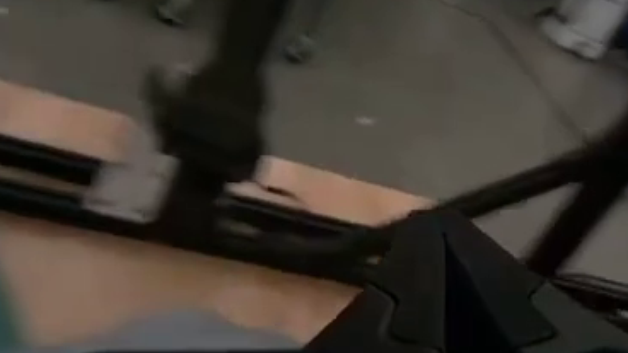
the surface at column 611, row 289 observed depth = 0.67 m.
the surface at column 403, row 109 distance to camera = 2.71 m.
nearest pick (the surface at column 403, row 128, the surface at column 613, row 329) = The surface at column 613, row 329.
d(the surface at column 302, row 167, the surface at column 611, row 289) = 0.42 m.
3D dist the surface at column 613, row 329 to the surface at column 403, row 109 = 2.71 m.
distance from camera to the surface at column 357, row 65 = 2.94 m.
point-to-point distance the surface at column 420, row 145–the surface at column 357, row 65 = 0.68 m.
